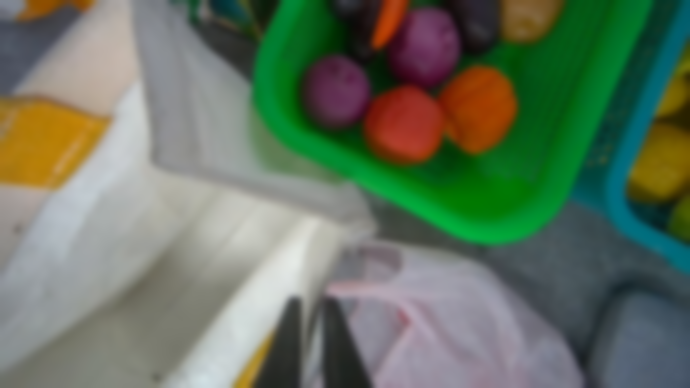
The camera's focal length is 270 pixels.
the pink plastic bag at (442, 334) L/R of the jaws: right
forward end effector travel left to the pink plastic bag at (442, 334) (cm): 11
